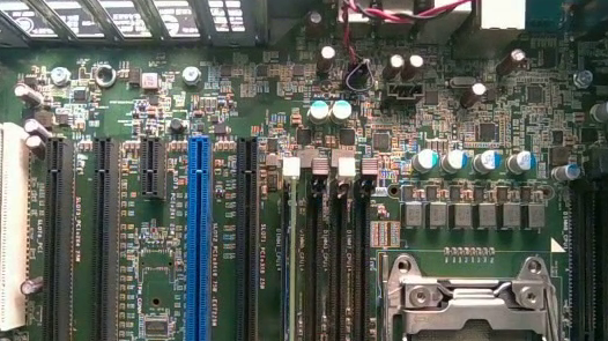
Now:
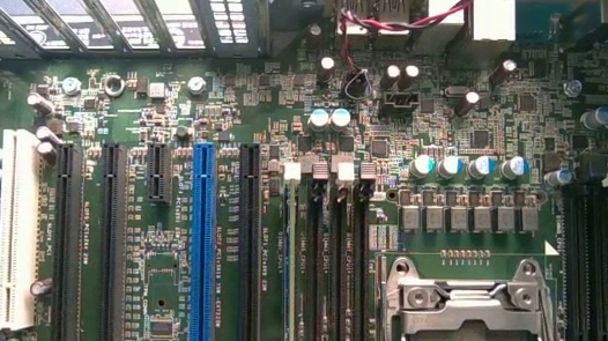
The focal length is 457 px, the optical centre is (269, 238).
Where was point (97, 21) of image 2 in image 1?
[86, 8]
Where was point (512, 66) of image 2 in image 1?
[521, 56]
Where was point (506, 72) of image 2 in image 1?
[514, 62]
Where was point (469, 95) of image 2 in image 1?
[476, 86]
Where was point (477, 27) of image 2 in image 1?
[486, 14]
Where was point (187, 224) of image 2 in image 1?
[182, 221]
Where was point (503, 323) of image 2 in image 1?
[507, 322]
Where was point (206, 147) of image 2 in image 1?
[201, 140]
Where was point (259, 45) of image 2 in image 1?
[257, 33]
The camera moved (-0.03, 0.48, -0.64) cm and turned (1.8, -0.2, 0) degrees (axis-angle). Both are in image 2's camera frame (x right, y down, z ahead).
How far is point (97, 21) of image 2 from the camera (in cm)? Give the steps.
In image 1: (86, 8)
Lens distortion: small
Corrected for the turn = (86, 8) rotated by (-1.8, 0.2, 0) degrees = (91, 26)
Shift in x = 91 − 97 = -6 px, too small to triangulate
Depth ≈ 18.2 cm
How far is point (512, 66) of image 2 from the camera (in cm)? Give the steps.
In image 1: (521, 56)
Lens distortion: small
Corrected for the turn = (521, 56) rotated by (-1.8, 0.2, 0) degrees = (520, 72)
Shift in x = 520 − 512 = 8 px, too small to triangulate
Depth ≈ 19.4 cm
